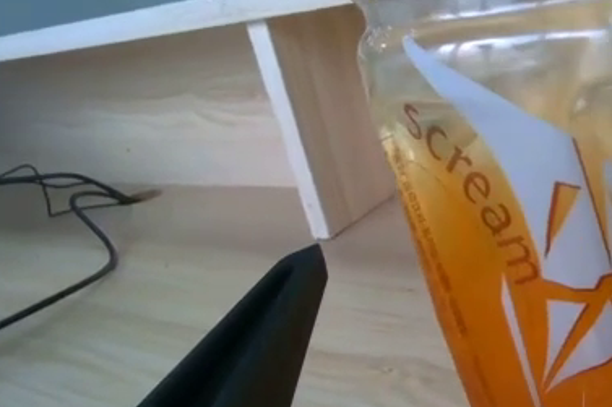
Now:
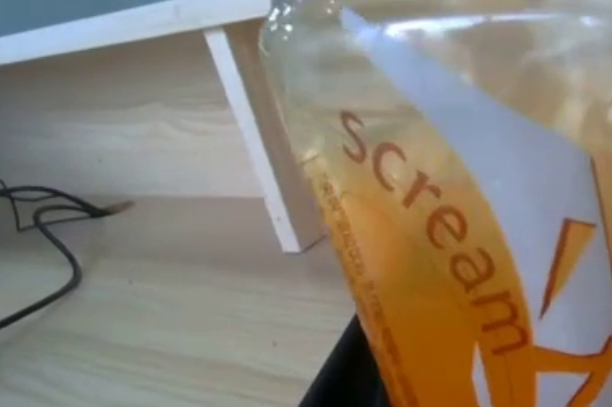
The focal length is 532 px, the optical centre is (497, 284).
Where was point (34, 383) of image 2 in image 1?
[86, 355]
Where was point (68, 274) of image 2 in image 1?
[106, 257]
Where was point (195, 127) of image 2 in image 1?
[225, 117]
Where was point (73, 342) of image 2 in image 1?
[118, 319]
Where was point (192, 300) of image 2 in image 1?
[229, 282]
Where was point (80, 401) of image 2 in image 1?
[132, 371]
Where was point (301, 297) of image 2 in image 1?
[335, 279]
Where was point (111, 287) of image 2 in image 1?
[148, 269]
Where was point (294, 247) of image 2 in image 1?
[324, 233]
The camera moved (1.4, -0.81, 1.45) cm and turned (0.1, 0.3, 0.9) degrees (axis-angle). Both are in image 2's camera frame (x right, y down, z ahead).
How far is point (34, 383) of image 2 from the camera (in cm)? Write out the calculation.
In image 1: (86, 355)
Lens distortion: small
Without the rotation = (86, 355) rotated by (-0.1, -0.3, -0.9) degrees = (83, 363)
Parallax in x = 83 − 34 = 49 px
Pixels from centre = 83 − 497 = -414 px
Depth = (focal length × move right − pixels from centre × move ahead) ÷ parallax = (532 × 1.4 − (-414) × 1.45) ÷ 49 = (744.8 − (-600.3)) ÷ 49 = 1345.1 ÷ 49 = 27.5 cm
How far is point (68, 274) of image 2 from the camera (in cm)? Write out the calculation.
In image 1: (106, 257)
Lens distortion: small
Without the rotation = (106, 257) rotated by (-0.1, -0.3, -0.9) degrees = (101, 264)
Parallax in x = 101 − 68 = 33 px
Pixels from centre = 101 − 497 = -396 px
Depth = (focal length × move right − pixels from centre × move ahead) ÷ parallax = (532 × 1.4 − (-396) × 1.45) ÷ 33 = (744.8 − (-574.2)) ÷ 33 = 1319 ÷ 33 = 40.0 cm
